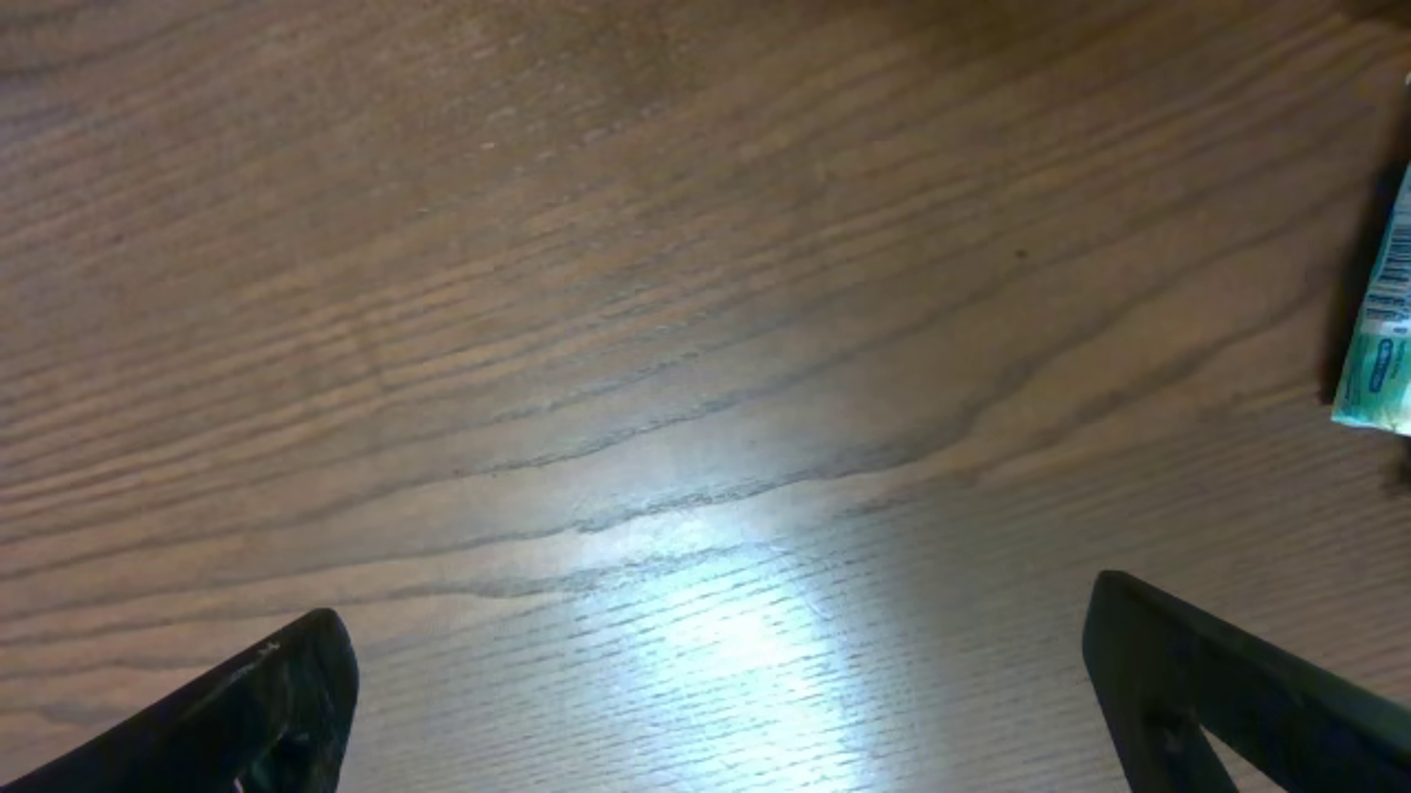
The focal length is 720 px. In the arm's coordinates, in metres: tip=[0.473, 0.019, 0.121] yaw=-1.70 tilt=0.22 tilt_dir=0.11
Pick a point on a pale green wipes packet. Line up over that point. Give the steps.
Pale green wipes packet: at (1374, 399)
Going straight down, the gripper lands at: (722, 416)
Gap right in the picture ≈ 0.181 m
Gap up in the picture ≈ 0.011 m
Picture right, in the arm's axes = (cos(yaw), sin(yaw)) = (cos(-1.70), sin(-1.70)) = (-0.129, -0.992)
Picture up, in the arm's axes = (-sin(yaw), cos(yaw)) = (0.992, -0.129)
Move = gap right * picture right + gap up * picture up = 0.181 * (-0.129, -0.992) + 0.011 * (0.992, -0.129) = (-0.012, -0.181) m
Goal = tip + move = (0.473, 0.019) + (-0.012, -0.181) = (0.461, -0.162) m
Distance to move = sqrt((-0.012)^2 + (-0.181)^2) = 0.181 m
Already lined up (within 0.02 m)? 0.181 >= 0.02, so no
